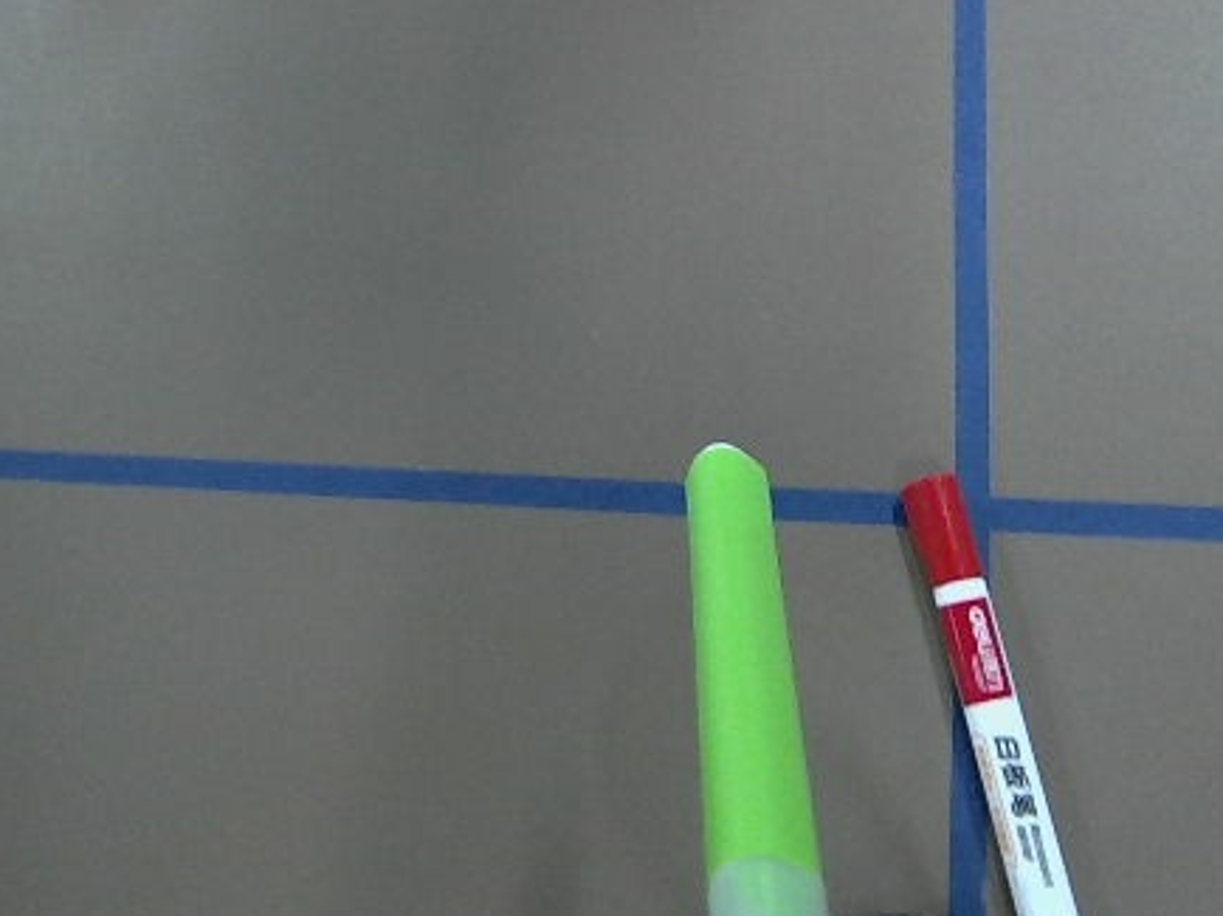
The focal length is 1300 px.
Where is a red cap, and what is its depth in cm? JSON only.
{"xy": [936, 497], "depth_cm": 37.4}
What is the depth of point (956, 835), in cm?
36.2
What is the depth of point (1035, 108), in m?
0.415
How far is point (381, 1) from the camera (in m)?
0.467
